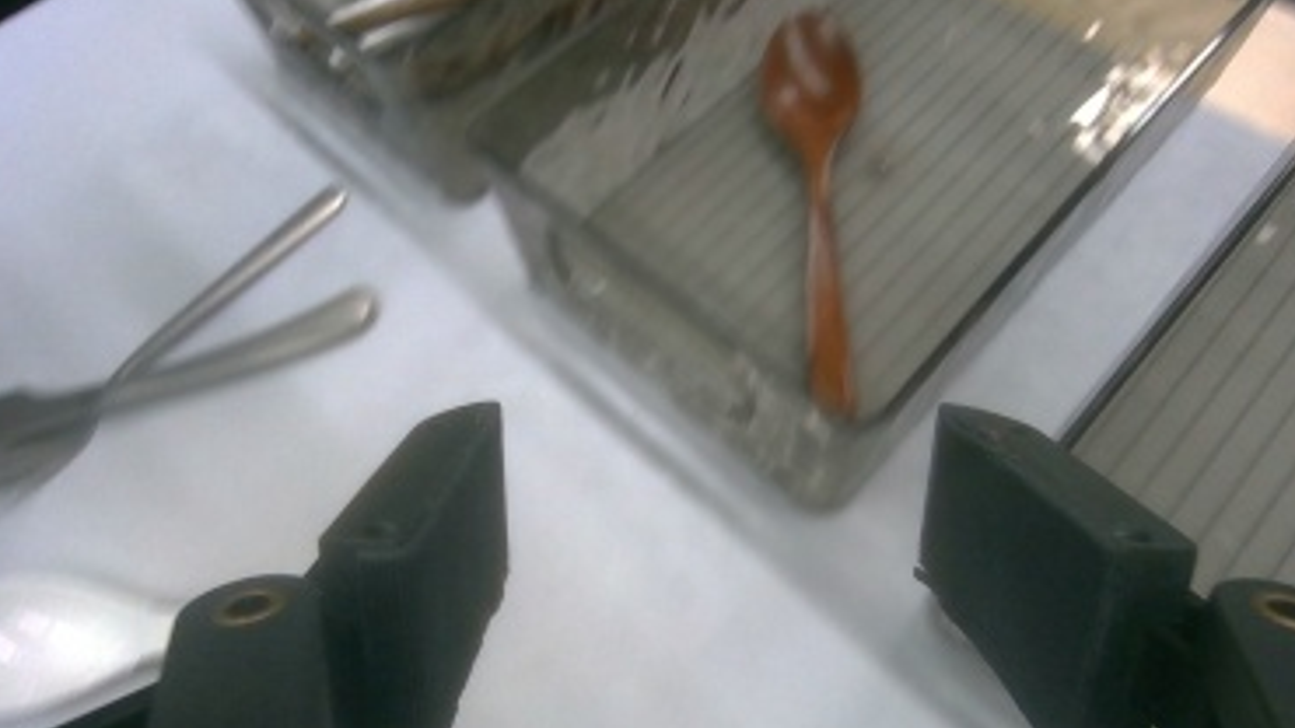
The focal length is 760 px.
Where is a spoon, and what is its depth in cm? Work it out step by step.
Location: (43, 638)
Opposite edges: (20, 574), (58, 706)
Apparent size = sqrt((58 - 20)**2 + (706 - 574)**2) = 137 px
Actual size ~ 4.5 cm
Depth = focal length * actual size / apparent size = 760 * 4.5 / 137 = 25.0 cm
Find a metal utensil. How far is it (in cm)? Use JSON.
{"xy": [15, 435], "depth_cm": 28.3}
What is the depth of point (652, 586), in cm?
24.5
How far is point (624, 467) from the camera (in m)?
0.263
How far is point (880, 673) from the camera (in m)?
0.228
